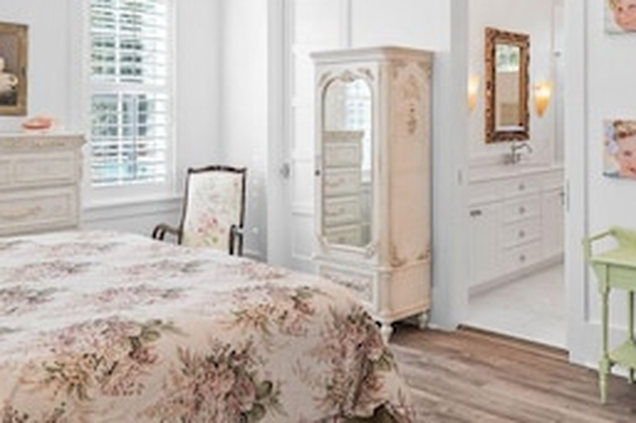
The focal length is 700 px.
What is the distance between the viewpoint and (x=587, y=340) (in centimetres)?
383

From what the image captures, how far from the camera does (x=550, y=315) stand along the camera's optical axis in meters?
4.85

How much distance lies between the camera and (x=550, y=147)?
6.35 meters

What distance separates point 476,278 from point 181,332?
11.7 ft

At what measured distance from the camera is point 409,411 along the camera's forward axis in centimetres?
248

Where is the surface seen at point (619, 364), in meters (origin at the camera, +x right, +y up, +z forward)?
(1.47, -0.72, 3.44)

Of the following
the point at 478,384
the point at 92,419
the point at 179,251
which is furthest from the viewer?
the point at 478,384

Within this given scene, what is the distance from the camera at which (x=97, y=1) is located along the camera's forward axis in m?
4.94

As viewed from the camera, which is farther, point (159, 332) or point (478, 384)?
point (478, 384)

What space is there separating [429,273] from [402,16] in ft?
5.62

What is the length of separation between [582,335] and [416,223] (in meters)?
1.19

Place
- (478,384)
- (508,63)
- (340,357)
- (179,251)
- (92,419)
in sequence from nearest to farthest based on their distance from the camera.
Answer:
(92,419), (340,357), (179,251), (478,384), (508,63)

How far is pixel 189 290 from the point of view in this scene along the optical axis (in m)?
2.40

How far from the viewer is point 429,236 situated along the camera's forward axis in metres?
4.60

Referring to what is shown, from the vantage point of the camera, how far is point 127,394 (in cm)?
186

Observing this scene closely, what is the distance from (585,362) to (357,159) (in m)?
1.76

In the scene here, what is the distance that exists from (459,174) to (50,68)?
2811 millimetres

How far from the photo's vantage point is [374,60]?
165 inches

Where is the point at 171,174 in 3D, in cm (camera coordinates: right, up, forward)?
(-113, 32, 554)

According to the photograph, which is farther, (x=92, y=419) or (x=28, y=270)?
(x=28, y=270)

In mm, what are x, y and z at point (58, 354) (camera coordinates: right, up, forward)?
(-636, -341, 1827)

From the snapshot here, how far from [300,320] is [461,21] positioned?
2795 millimetres
